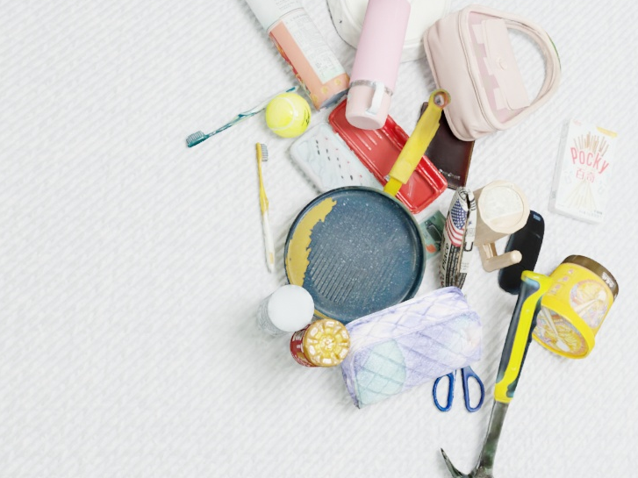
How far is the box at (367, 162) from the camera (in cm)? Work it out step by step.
Edges: (329, 111), (419, 213)
Physical size ≈ 20.1 cm
Size in the image = √((419 - 329)² + (213 - 111)²) = 136 px
Focal length ≈ 810 px
Distance = focal length × physical size / size in the image = 810 × 20.1 / 136 = 119.7 cm
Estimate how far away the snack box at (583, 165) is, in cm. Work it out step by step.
Edges: (591, 126), (574, 219)
Physical size ≈ 15.0 cm
Size in the image = √((591 - 574)² + (219 - 126)²) = 95 px
Distance = focal length × physical size / size in the image = 810 × 15.0 / 95 = 127.9 cm
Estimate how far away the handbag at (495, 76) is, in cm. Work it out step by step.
Edges: (469, 5), (513, 126)
Physical size ≈ 19.9 cm
Size in the image = √((513 - 469)² + (126 - 5)²) = 129 px
Distance = focal length × physical size / size in the image = 810 × 19.9 / 129 = 125.0 cm
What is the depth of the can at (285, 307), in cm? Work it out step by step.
Edges: (258, 310), (314, 310)
Physical size ≈ 7.3 cm
Size in the image = 314 - 258 = 56 px
Distance = focal length × physical size / size in the image = 810 × 7.3 / 56 = 105.6 cm
